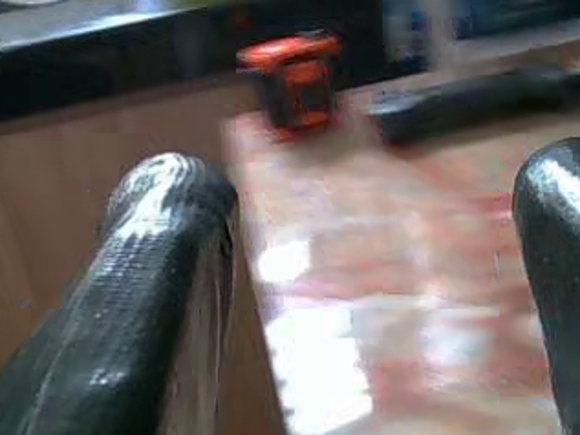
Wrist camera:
Q1. How big is the depth gap between the spot at pixel 94,154 and the spot at pixel 204,399 (cm)? Return JSON.
A1. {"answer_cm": 96.2}

Q2. How big is the depth gap between the spot at pixel 185,55 and the spot at pixel 394,337 (cm)? Return JSON.
A2. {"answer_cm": 57.5}

Q3. How big is the depth gap between the spot at pixel 88,169 and the spot at pixel 447,222 (cm)? Return JSON.
A3. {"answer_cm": 50.7}

Q4. Between the spot at pixel 394,337 and the spot at pixel 185,55, what's the distance (cm)? Return JSON.
A4. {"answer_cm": 67.8}

Q5. how far is it the spot at pixel 88,169 to the spot at pixel 447,222
(in cm) Return JSON.
A5. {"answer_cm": 65.0}

